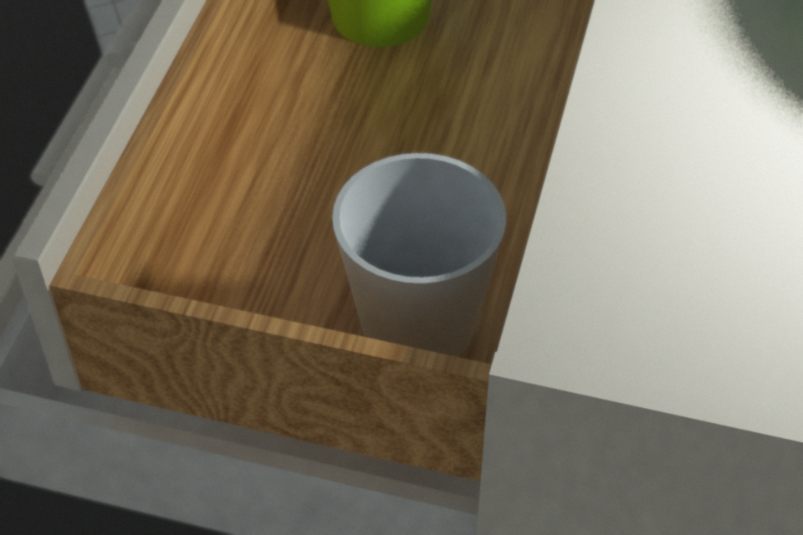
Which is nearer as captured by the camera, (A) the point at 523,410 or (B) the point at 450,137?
(A) the point at 523,410

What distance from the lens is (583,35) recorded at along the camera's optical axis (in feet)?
2.54

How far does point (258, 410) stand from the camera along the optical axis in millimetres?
602

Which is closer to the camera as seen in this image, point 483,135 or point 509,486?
point 509,486

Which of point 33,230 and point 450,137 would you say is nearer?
point 33,230

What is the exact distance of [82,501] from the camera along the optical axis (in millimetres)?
1773

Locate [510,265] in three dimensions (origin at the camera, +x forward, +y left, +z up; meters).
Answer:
(0.670, -0.052, 0.001)

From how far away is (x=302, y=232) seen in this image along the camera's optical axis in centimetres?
68.4

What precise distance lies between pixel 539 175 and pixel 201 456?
0.22 meters

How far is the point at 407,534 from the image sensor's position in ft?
2.14

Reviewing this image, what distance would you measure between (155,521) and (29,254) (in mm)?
1249

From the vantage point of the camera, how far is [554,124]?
2.400 feet

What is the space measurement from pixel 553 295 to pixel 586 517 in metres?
0.10

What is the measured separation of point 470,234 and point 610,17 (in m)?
0.12

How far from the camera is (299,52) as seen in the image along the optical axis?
768mm

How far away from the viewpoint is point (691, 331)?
1.702 ft

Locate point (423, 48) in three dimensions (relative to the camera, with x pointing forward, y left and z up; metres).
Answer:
(0.769, -0.012, 0.120)
